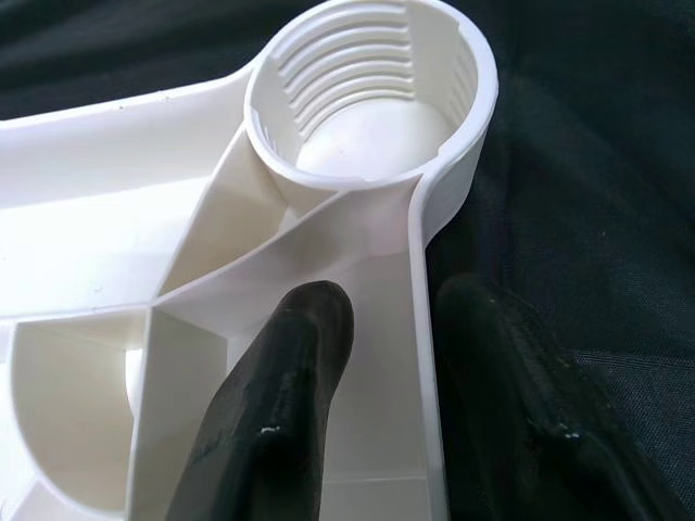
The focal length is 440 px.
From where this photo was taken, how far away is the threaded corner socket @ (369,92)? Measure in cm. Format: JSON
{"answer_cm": 14.2}
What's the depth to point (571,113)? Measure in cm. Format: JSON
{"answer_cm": 13.3}
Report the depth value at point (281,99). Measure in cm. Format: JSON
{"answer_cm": 12.5}
